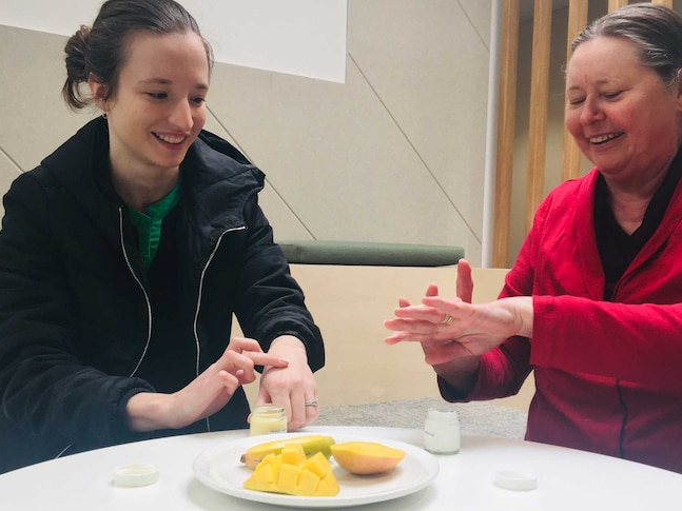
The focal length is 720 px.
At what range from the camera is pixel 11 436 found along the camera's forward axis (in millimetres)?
1406

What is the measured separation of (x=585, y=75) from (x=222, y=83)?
7.81 ft

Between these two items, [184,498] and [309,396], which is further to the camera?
[309,396]

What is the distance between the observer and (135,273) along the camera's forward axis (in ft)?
4.67

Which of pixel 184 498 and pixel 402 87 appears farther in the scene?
pixel 402 87

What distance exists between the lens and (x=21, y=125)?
304cm

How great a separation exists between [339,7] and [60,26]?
139cm

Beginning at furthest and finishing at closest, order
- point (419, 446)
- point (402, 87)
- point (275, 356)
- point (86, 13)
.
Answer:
point (402, 87) > point (86, 13) > point (275, 356) > point (419, 446)

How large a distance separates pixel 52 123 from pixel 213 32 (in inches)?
33.6

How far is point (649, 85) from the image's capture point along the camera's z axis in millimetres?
1299

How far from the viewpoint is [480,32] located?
14.0ft

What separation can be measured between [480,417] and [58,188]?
2.37m

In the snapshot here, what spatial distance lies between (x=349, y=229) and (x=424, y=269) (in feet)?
1.69

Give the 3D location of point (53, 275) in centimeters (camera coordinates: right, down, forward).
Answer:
(-55, 4, 140)

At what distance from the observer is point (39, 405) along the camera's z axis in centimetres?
119

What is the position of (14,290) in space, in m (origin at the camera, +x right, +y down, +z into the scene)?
(-0.59, 0.06, 1.32)

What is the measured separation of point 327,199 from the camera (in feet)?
12.4

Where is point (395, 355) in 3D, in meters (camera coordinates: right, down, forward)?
(0.27, 0.49, 3.47)

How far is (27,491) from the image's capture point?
2.65 feet

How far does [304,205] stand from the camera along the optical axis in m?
3.71

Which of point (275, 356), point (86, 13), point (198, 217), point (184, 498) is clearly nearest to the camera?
point (184, 498)

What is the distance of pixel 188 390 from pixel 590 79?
919 mm
